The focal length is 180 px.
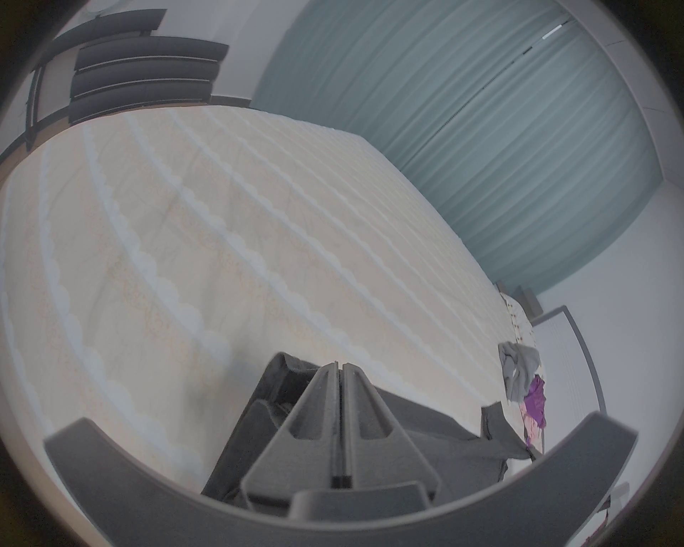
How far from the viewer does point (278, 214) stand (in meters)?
0.219

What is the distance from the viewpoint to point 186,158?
0.171 metres

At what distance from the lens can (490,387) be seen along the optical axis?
329mm

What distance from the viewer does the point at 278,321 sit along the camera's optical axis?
0.153 m

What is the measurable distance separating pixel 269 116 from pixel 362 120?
108.8cm

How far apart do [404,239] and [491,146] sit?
127.7 centimetres

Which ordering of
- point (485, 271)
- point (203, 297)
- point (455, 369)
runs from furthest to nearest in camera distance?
point (485, 271)
point (455, 369)
point (203, 297)

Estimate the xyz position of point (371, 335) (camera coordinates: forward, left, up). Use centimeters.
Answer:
(20.8, -3.5, -7.2)

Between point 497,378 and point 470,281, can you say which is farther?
point 470,281

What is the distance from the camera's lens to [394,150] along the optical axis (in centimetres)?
117.2

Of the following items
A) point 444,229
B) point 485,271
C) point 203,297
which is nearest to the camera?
point 203,297

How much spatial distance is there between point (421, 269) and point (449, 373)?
218 mm

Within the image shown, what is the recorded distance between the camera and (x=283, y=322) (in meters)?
0.155

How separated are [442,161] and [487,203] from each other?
461mm

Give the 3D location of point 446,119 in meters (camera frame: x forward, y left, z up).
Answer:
(0.922, -0.713, 1.052)

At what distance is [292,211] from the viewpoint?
23.7 cm

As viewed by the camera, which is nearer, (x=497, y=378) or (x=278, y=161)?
(x=278, y=161)

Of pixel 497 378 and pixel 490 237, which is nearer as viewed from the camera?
pixel 497 378

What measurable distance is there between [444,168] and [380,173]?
812 mm

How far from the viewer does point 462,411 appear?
22.9 centimetres

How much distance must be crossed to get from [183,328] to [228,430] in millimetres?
78

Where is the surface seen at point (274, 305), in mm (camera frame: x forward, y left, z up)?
(158, 60, -28)

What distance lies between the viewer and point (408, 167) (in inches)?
47.40
